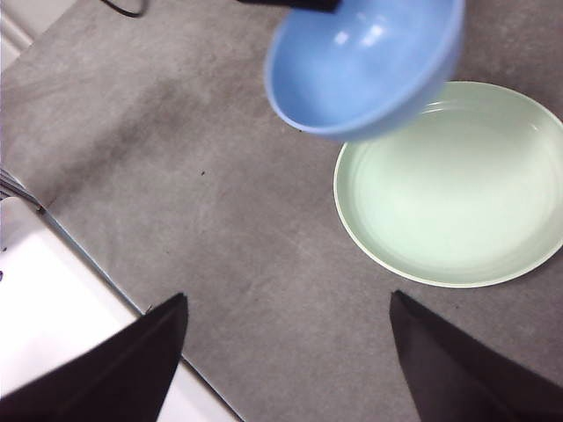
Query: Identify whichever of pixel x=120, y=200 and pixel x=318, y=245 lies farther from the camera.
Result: Pixel x=120, y=200
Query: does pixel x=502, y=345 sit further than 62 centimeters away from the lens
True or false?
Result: False
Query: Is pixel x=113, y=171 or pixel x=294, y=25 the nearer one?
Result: Pixel x=294, y=25
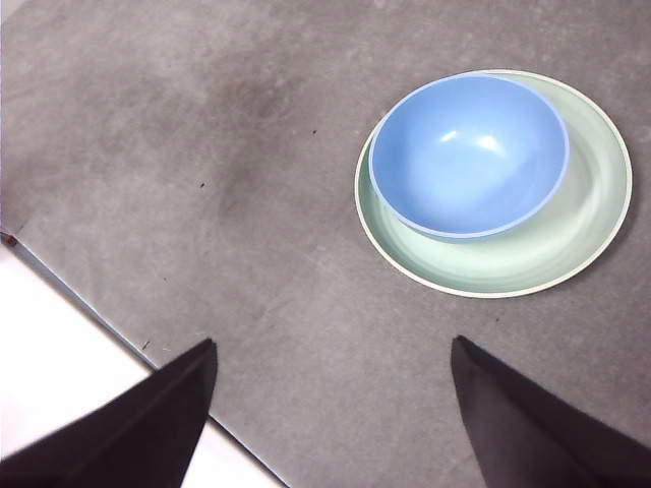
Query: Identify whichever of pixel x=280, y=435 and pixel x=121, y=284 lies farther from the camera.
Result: Pixel x=121, y=284
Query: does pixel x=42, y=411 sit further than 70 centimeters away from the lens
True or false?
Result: False
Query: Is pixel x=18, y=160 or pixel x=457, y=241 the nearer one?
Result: Pixel x=457, y=241
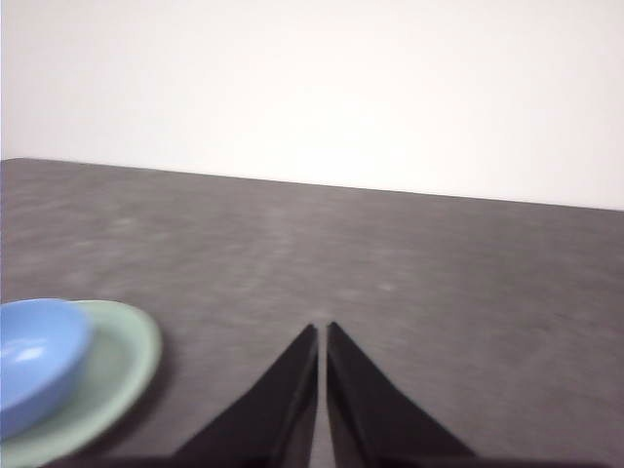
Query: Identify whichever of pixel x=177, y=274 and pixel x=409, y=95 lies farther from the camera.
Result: Pixel x=409, y=95
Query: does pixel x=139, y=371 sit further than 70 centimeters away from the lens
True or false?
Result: False
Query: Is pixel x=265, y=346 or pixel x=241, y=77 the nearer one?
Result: Pixel x=265, y=346
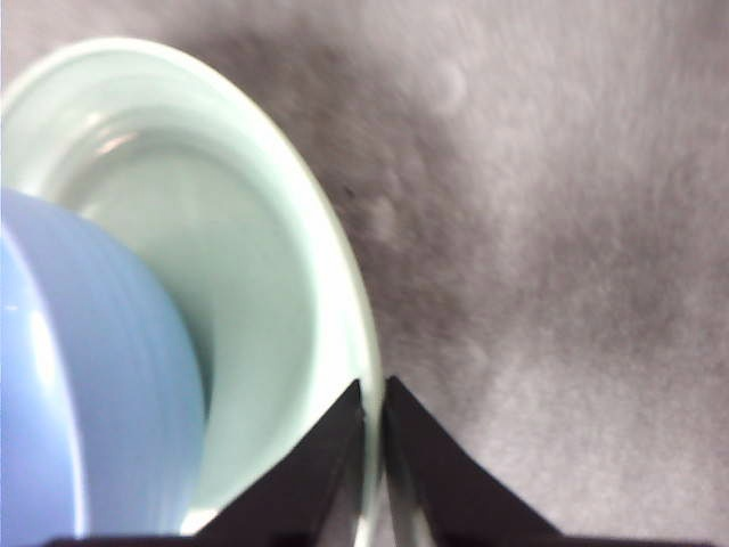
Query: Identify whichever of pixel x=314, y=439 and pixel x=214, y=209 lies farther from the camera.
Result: Pixel x=214, y=209
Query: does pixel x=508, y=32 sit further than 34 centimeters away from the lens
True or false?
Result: False
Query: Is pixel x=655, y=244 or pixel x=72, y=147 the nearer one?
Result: Pixel x=655, y=244
